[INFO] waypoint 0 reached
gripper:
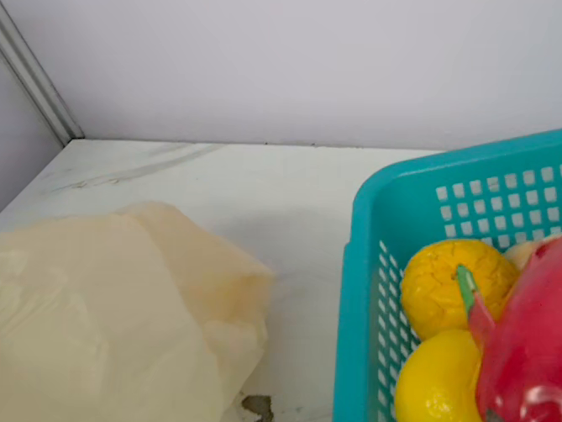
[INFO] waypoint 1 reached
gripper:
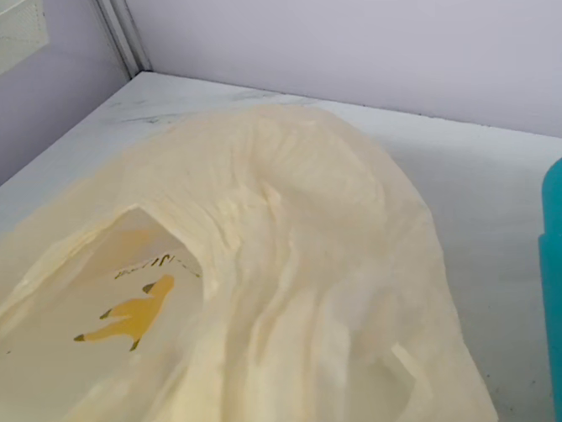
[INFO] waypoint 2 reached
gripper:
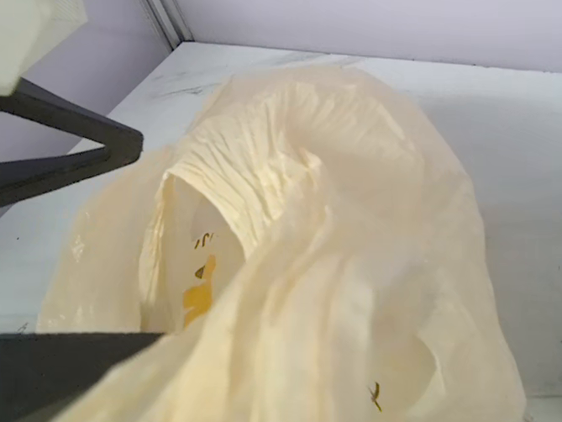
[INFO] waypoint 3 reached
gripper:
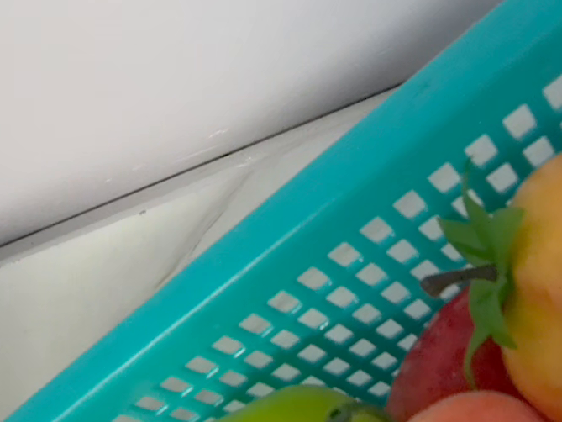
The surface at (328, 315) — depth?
167 millimetres or so.
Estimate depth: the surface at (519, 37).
The camera is 119 millimetres from the surface at (519, 37).
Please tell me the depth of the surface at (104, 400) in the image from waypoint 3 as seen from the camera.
About 163 millimetres.
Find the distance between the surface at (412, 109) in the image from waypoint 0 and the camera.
That's 545 millimetres.
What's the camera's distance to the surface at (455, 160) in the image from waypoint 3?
Depth: 133 millimetres.
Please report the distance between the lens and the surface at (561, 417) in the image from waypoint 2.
Around 306 millimetres.
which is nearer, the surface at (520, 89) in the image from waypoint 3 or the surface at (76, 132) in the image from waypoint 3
The surface at (520, 89) in the image from waypoint 3 is closer.
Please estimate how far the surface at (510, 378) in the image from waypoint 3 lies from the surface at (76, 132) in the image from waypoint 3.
About 236 millimetres apart.
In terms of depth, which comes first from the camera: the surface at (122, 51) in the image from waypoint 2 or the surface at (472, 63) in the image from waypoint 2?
Pretty sure it's the surface at (472, 63) in the image from waypoint 2.
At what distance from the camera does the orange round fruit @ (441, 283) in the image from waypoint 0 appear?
Roughly 325 millimetres from the viewpoint.
